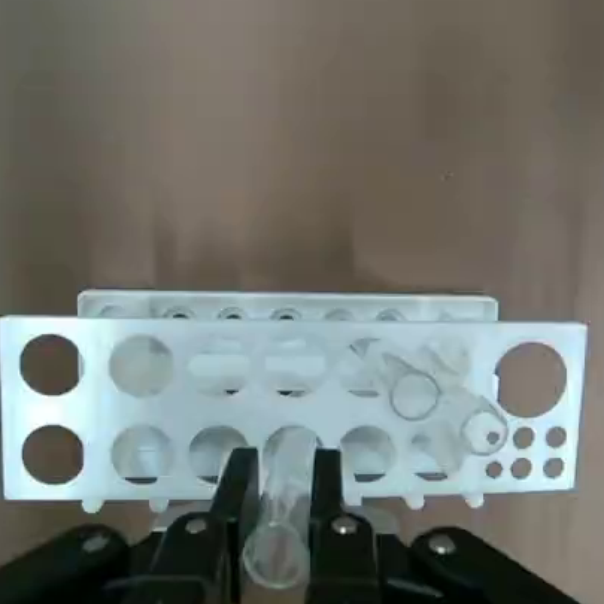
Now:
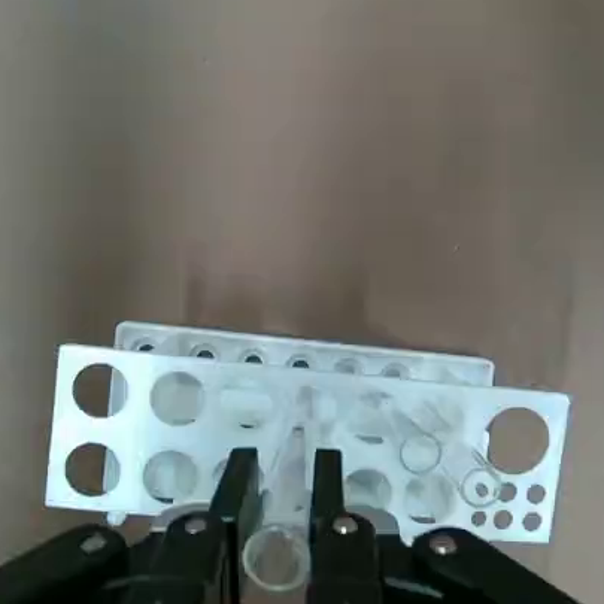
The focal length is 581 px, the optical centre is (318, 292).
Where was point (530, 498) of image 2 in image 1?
[549, 442]
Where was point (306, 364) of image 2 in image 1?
[290, 318]
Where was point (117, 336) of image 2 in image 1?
[79, 307]
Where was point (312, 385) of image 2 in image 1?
[297, 340]
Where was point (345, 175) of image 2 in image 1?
[316, 103]
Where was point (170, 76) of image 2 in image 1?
[106, 4]
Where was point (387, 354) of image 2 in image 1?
[379, 300]
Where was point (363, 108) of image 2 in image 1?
[329, 23]
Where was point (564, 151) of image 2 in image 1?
[559, 55]
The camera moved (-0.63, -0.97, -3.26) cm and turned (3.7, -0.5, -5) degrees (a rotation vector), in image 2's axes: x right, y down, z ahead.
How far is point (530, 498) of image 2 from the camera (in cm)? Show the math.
Same point in image 1: (549, 442)
Lens distortion: small
Corrected for the turn = (549, 442) rotated by (-3.7, 0.5, 5) degrees = (544, 504)
Shift in x = 544 - 530 = 14 px
Pixels from centre = 544 - 318 = 226 px
Depth = (focal length * move right - pixels from centre * move ahead) / shift = (581 * (-0.63) - 226 * (-3.26)) / 14 = (-366.03 - (-736.76)) / 14 = 370.73 / 14 = 26.5 cm
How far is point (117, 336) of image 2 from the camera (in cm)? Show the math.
Same point in image 1: (79, 307)
Lens distortion: small
Corrected for the turn = (79, 307) rotated by (-3.7, 0.5, 5) degrees = (82, 324)
Shift in x = 82 - 117 = -35 px
Pixels from centre = 82 - 318 = -236 px
Depth = (focal length * move right - pixels from centre * move ahead) / shift = (581 * (-0.63) - (-236) * (-3.26)) / (-35) = (-366.03 - 769.36) / (-35) = -1135.39 / (-35) = 32.4 cm
